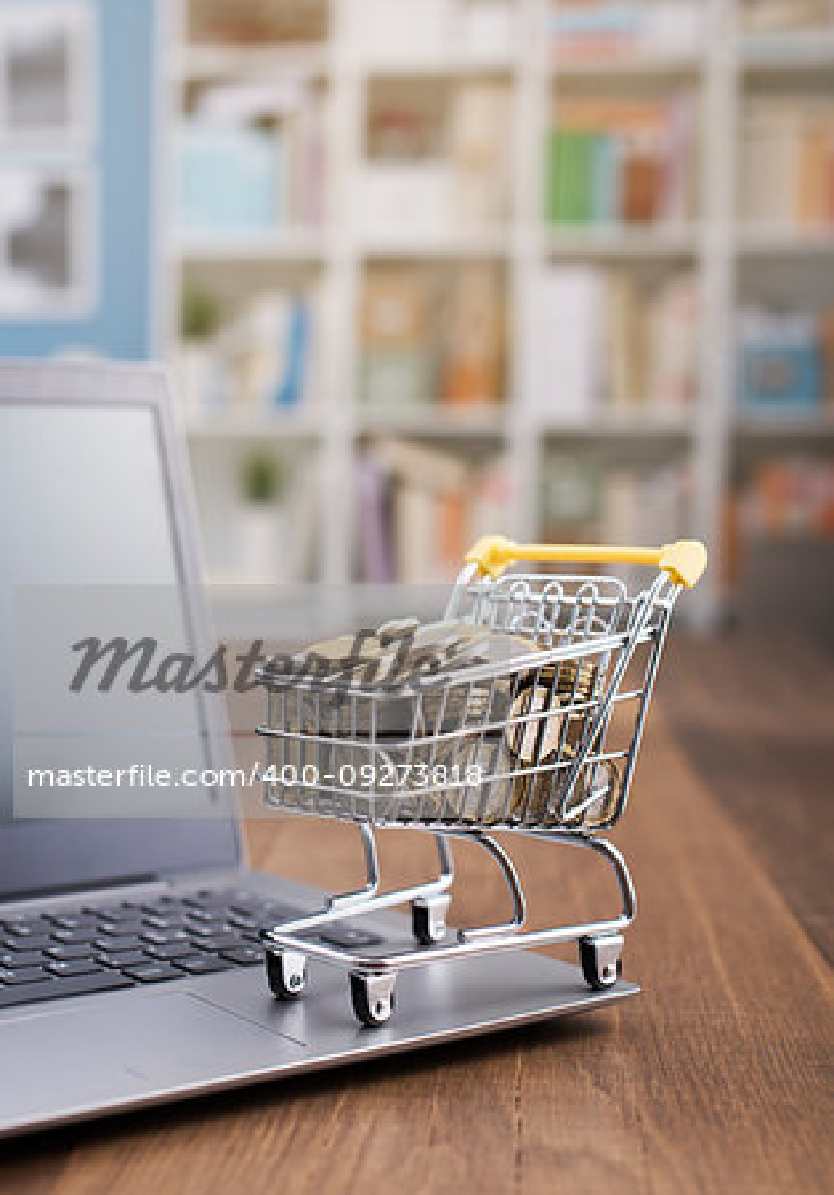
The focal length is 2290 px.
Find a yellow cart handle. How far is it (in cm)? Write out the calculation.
Location: (665, 556)
Opposite edges: (468, 551), (705, 558)
Apparent size = sqrt((705 - 468)**2 + (558 - 551)**2) = 237 px
Actual size ~ 6.0 cm
Distance = focal length * actual size / apparent size = 2290 * 6.0 / 237 = 58.0 cm
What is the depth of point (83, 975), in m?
0.572
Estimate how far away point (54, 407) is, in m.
0.722
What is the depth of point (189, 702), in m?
0.718
